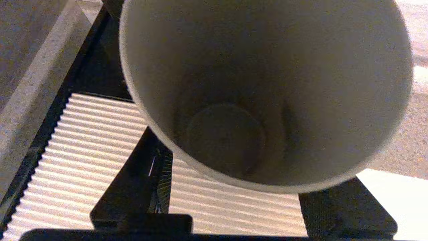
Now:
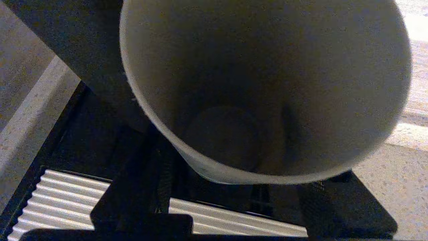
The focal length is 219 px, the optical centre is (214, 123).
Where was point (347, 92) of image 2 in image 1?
on the gripper
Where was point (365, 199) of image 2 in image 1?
on the gripper
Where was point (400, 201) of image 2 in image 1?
hidden
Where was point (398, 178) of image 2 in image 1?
hidden
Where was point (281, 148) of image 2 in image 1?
on the gripper
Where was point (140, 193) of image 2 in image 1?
on the gripper
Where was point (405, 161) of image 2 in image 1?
hidden
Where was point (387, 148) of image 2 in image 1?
hidden
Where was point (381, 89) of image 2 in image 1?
on the gripper
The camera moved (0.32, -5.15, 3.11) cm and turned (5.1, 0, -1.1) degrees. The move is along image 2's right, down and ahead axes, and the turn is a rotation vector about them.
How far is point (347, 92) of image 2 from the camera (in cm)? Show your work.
Same point in image 1: it moves with the camera, so can't triangulate
Depth by eye ≈ 6.2 cm
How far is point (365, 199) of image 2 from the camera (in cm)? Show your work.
Same point in image 1: it moves with the camera, so can't triangulate
Depth by eye ≈ 6.3 cm
